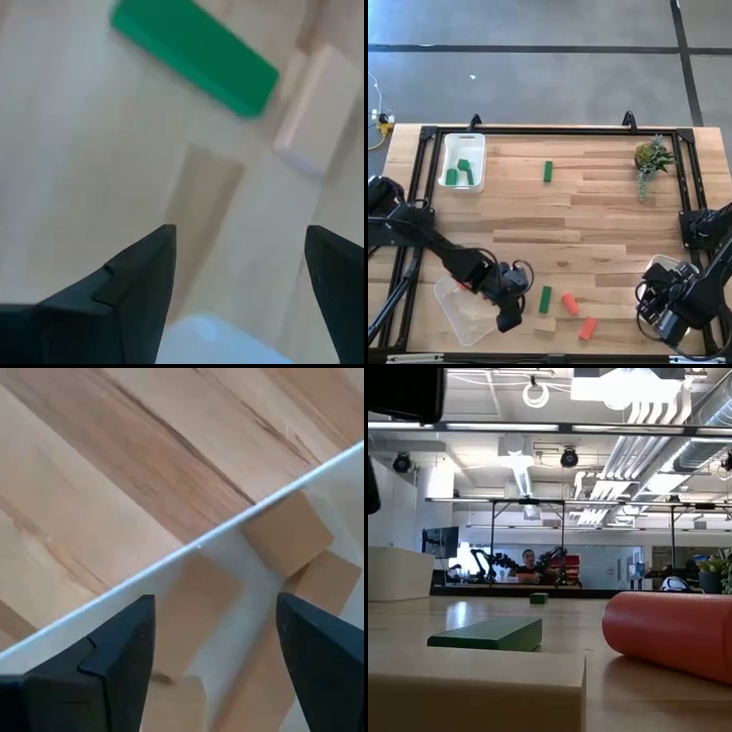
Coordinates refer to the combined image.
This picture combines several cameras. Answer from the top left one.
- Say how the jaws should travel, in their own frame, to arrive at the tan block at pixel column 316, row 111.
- 4.0 cm right, 3.3 cm up and 7.4 cm forward to reach the tan block at pixel column 316, row 111.
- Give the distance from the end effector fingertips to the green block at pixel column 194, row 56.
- Around 8.2 cm, I'd say.
